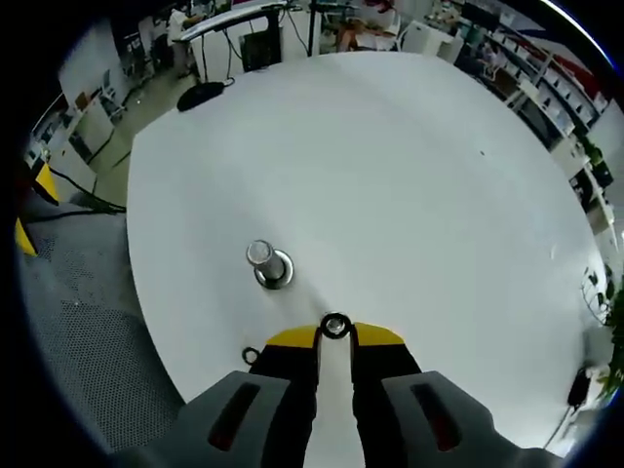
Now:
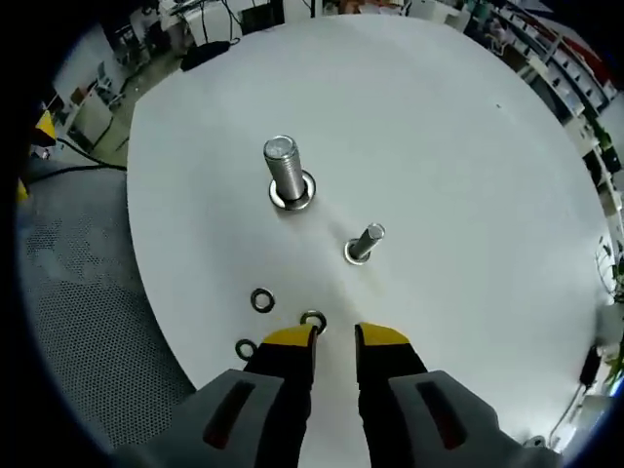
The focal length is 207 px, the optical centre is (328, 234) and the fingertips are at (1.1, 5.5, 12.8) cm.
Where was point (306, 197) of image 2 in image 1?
[286, 278]
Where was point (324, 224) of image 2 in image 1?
[305, 299]
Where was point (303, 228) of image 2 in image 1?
[285, 303]
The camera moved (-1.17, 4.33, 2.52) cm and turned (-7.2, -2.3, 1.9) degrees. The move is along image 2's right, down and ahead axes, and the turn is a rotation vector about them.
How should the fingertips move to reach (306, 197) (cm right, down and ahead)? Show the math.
Match in image 1: (286, 278)
Lens distortion: small
With the camera's turn undone = (286, 278) rotated by (7.2, 2.3, -1.9) degrees = (296, 252)
Parallax in y = 252 - 197 = 55 px
Pixels from centre = 252 - 234 = 18 px
Depth = (focal length × move down - pixels from centre × move ahead) / parallax = (207 × 4.33 - 18 × 2.52) / 55 = (896.31 - 45.36) / 55 = 850.95 / 55 = 15.5 cm
Right of the camera = (x - centre x) × depth / focal length = (306 - 328) × 15.5 / 207 = -1.6 cm
Down from the camera = (y - centre y) × depth / focal length = (197 - 234) × 15.5 / 207 = -2.8 cm
Offset = (right, down, depth) - fingertips = (-1.6, -2.8, 15.5) - (1.1, 5.5, 12.8) = (-2.7, -8.3, 2.7) cm
Is that point where the fingertips would close? no
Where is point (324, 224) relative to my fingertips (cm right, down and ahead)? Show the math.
Match in image 1: (305, 299)
Lens distortion: small
With the camera's turn undone = (305, 299) rotated by (7.2, 2.3, -1.9) degrees = (316, 272)
Parallax in y = 272 - 224 = 48 px
Pixels from centre = 272 - 234 = 38 px
Depth = (focal length × move down - pixels from centre × move ahead) / parallax = (207 × 4.33 - 38 × 2.52) / 48 = (896.31 - 95.76) / 48 = 800.55 / 48 = 16.7 cm
Right of the camera = (x - centre x) × depth / focal length = (324 - 328) × 16.7 / 207 = -0.3 cm
Down from the camera = (y - centre y) × depth / focal length = (224 - 234) × 16.7 / 207 = -0.8 cm
Offset = (right, down, depth) - fingertips = (-0.3, -0.8, 16.7) - (1.1, 5.5, 12.8) = (-1.4, -6.3, 3.9) cm
Is that point where the fingertips would close? no
